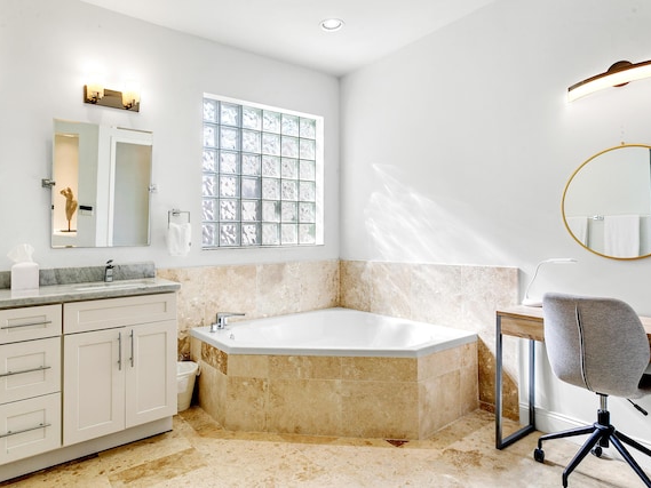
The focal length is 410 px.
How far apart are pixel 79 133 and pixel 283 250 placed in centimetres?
177

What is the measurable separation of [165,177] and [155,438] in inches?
69.1

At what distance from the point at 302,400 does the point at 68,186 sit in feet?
6.54

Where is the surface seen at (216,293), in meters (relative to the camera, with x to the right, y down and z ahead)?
(-0.85, 0.38, 3.22)

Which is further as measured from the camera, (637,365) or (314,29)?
(314,29)

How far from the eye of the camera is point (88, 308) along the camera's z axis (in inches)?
86.7

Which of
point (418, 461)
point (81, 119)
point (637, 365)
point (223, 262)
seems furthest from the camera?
point (223, 262)

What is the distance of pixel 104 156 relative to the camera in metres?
2.75

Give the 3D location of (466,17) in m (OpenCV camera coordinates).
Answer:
(1.01, -1.63, 2.99)

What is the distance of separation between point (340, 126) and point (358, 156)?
1.40 feet

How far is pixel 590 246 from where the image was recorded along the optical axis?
238 cm

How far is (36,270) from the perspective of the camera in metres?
2.38

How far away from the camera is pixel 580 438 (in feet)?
7.98

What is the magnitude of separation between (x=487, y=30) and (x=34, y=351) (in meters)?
3.37

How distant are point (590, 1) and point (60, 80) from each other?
3.23m

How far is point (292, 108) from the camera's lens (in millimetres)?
3743

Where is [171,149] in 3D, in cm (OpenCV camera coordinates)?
(-115, -70, 305)

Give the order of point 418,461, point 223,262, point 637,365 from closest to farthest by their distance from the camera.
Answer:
point 637,365, point 418,461, point 223,262

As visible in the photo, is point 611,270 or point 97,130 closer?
point 611,270

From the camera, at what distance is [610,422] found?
89.6 inches

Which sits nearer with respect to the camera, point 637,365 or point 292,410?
point 637,365

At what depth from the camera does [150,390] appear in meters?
2.41

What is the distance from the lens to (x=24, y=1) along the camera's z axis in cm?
250
